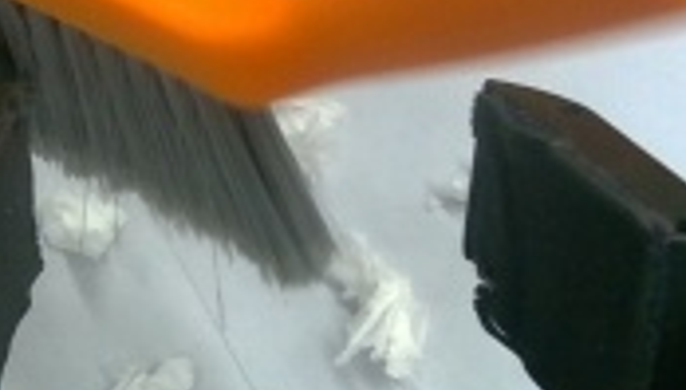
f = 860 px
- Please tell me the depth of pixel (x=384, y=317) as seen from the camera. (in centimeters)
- I'd estimate 26.8 cm.
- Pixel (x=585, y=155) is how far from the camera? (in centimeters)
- 8.9 cm from the camera.
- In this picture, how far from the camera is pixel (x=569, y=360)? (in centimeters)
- Approximately 9.2 cm.
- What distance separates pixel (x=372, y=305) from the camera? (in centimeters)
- Roughly 26.7 cm from the viewpoint.
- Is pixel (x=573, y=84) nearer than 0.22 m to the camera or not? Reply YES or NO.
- NO
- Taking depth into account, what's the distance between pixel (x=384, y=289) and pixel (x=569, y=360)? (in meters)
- I'd say 0.179 m.
